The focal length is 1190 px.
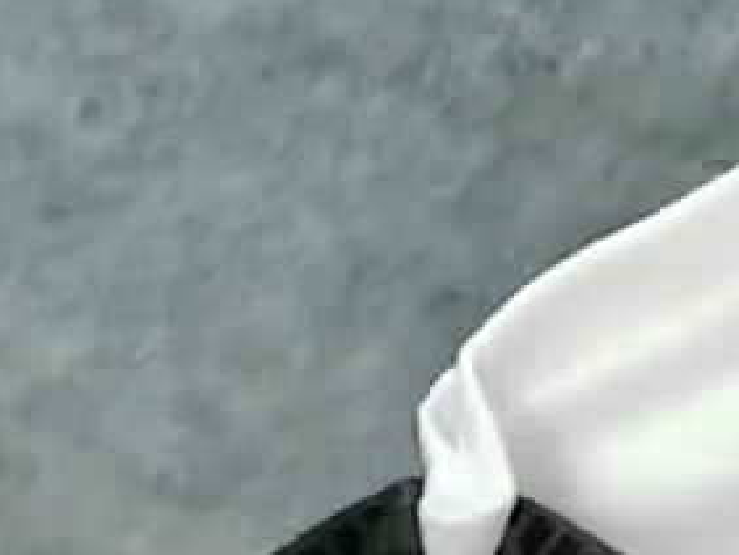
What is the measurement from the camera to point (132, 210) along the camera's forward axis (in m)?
0.129

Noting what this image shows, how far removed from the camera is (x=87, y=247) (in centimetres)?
13.0

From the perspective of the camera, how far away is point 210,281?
0.130 metres

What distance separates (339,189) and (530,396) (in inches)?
1.17

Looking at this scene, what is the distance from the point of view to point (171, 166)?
127 millimetres

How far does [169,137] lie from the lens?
0.126 m

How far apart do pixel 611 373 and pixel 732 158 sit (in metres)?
0.026

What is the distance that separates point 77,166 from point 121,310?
0.62 inches

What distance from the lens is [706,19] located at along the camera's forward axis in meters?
0.119

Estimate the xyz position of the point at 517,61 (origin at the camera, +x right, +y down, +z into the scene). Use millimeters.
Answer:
(15, -22, 122)

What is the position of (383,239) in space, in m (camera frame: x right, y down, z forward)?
(0.002, -0.004, 0.128)

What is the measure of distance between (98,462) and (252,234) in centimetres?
3.2

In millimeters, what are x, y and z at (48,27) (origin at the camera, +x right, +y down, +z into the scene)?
(-31, -25, 124)

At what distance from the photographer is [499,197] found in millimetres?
126

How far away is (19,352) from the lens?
0.134 m

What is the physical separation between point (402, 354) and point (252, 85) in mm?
33

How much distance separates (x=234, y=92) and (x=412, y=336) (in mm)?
32

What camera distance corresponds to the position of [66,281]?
131 mm
